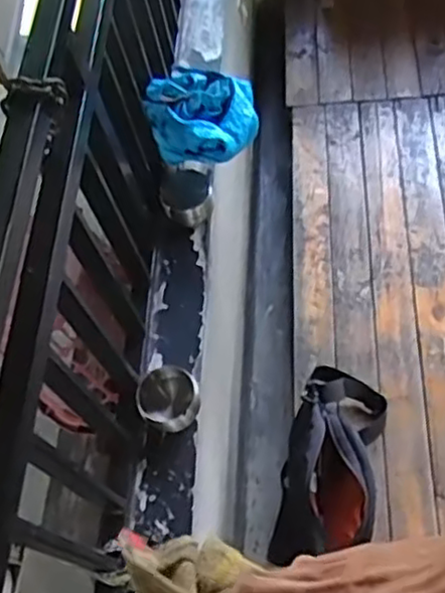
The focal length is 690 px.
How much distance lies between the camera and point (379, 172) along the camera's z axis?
1636 millimetres

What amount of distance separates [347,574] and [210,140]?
87.8 centimetres

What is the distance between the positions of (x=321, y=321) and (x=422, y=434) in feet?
1.02

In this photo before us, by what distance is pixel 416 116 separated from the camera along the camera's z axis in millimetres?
1689

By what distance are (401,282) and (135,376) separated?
2.234 ft

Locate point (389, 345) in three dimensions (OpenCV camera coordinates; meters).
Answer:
(0.343, 0.102, 1.416)

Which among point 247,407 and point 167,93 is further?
point 247,407

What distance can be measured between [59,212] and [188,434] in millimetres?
432

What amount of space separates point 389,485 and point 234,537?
333 mm

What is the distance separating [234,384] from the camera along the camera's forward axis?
60.07 inches

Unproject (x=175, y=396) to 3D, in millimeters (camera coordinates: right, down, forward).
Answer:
(-75, 159, 1110)

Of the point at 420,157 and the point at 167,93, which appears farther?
the point at 420,157

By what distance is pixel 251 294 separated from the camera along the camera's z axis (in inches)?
63.68

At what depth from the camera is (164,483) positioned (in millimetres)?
1072

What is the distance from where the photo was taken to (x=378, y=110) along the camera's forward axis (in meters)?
1.71

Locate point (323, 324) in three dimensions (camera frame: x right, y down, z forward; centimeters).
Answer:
(21.7, 6.0, 147.8)

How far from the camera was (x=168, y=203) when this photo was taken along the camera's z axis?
1.22 meters

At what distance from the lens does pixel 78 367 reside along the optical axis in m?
1.32

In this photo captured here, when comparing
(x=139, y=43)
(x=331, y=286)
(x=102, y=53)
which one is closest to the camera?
(x=102, y=53)

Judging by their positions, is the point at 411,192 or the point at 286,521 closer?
the point at 286,521

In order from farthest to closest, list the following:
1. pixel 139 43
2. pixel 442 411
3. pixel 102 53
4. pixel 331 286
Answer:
1. pixel 331 286
2. pixel 442 411
3. pixel 139 43
4. pixel 102 53

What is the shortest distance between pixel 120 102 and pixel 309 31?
0.99 m

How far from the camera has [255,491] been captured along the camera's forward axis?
1.47 metres
